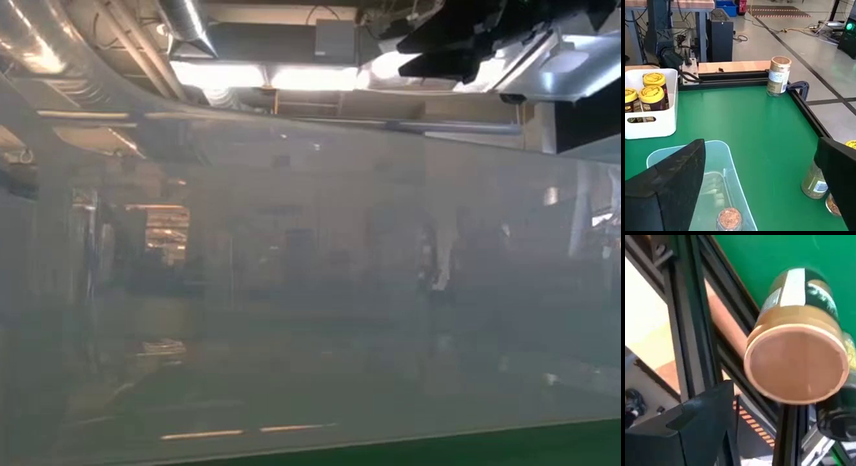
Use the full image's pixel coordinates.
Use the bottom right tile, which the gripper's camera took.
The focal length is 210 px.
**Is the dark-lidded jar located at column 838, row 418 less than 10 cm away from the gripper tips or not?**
yes

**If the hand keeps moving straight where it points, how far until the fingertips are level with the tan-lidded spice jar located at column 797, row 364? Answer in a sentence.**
Along the tool axis, the tan-lidded spice jar located at column 797, row 364 sits beyond the tool tip by 12 mm.

